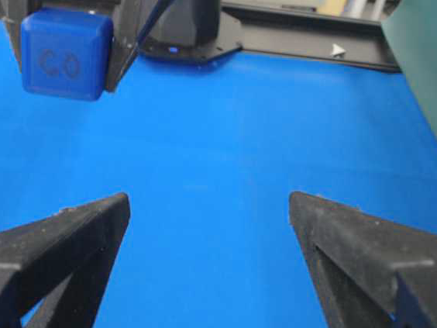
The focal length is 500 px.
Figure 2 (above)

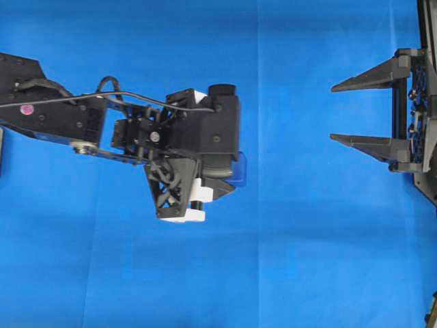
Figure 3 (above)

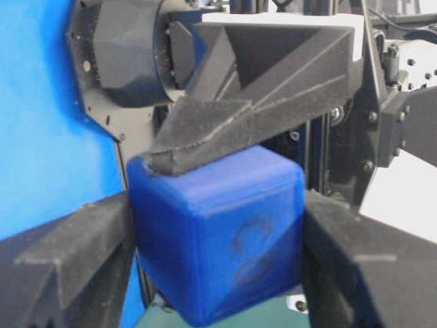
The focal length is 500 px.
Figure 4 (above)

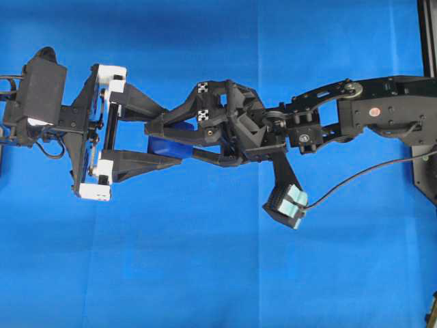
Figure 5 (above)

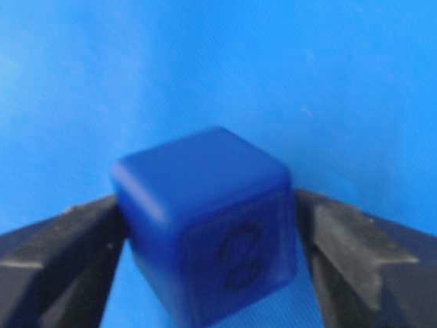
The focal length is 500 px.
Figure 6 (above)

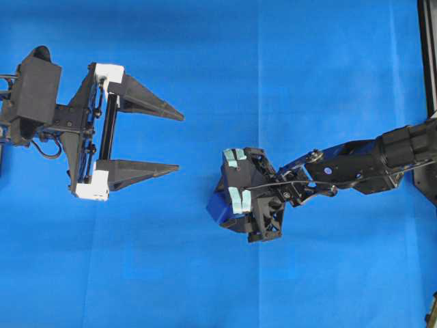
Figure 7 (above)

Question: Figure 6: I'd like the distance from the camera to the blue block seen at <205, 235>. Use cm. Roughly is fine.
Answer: 11

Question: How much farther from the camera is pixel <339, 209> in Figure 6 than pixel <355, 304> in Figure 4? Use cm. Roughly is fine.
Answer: 3

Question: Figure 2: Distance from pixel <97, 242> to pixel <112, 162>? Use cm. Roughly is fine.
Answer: 44

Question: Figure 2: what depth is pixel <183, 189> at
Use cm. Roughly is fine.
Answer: 54

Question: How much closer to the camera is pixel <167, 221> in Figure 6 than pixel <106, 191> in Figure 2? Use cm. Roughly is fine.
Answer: 41

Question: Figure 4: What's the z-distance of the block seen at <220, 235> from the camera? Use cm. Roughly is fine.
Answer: 12

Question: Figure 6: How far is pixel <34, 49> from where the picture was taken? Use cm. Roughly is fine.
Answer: 21

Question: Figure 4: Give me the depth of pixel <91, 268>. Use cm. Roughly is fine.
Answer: 11

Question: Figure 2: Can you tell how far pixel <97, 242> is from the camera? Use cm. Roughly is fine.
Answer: 13

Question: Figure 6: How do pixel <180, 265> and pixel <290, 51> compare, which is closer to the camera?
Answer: pixel <180, 265>

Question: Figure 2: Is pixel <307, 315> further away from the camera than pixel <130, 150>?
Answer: No.

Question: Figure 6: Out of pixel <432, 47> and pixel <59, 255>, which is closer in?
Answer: pixel <59, 255>

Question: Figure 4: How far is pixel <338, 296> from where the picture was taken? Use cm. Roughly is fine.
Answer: 12

